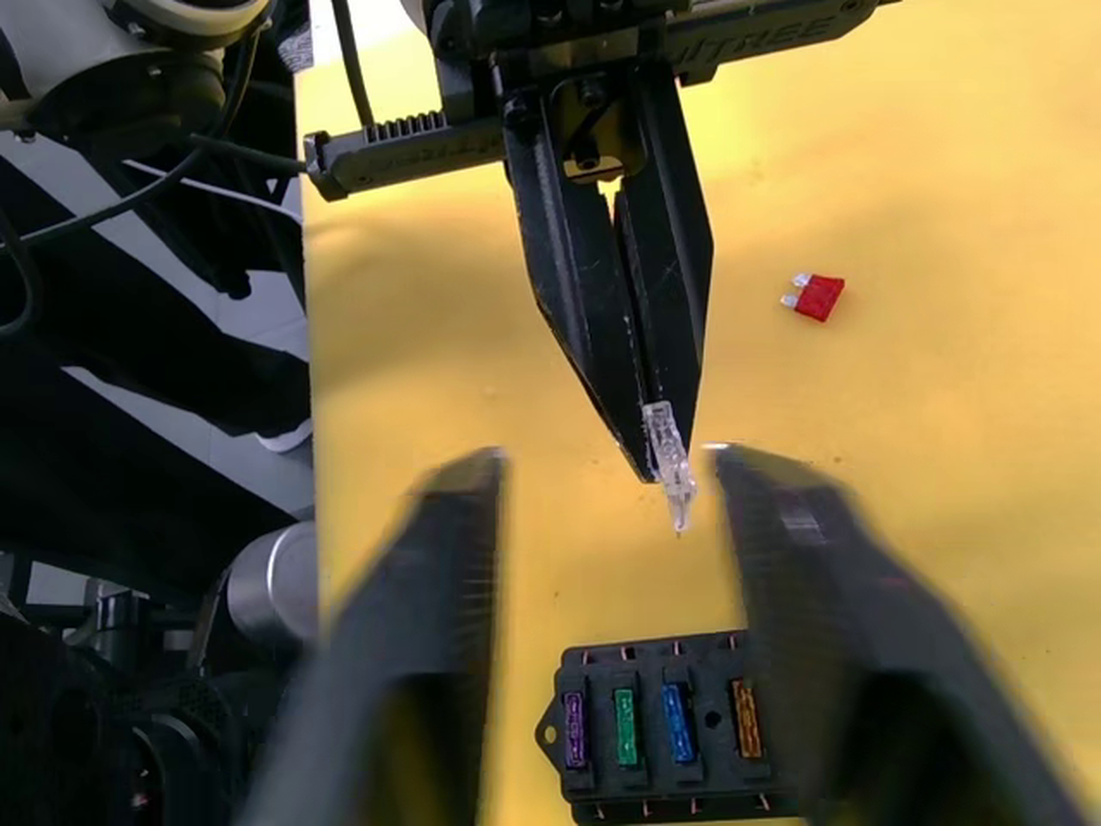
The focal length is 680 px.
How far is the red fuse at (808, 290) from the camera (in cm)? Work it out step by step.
Physical size: about 1.8 cm
Endpoints: (792, 282), (835, 303)
Size in the image = sqrt((835 - 792)^2 + (303 - 282)^2) = 48 px
Distance from the camera = focal length * physical size / size in the image = 680 * 1.8 / 48 = 25.5 cm
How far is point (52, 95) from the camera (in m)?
0.23
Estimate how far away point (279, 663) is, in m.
0.43
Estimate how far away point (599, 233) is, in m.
0.11
